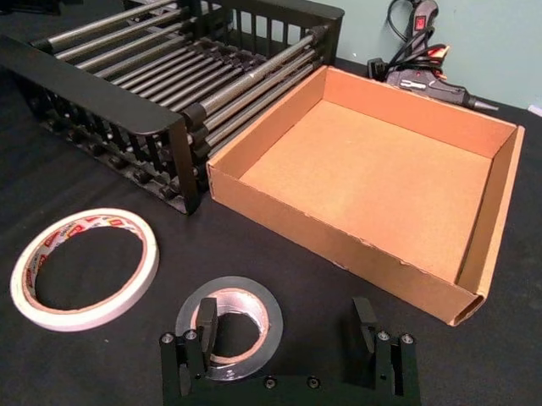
The 3D distance between the brown box at (373, 181) and the point at (478, 272) comes to 12.1 cm.
The 3D distance between the glue gun at (419, 68) and the point at (512, 152) comes to 15.4 cm.
The 3D distance between the point at (472, 102) and the white tape at (77, 317) comes to 41.8 cm.
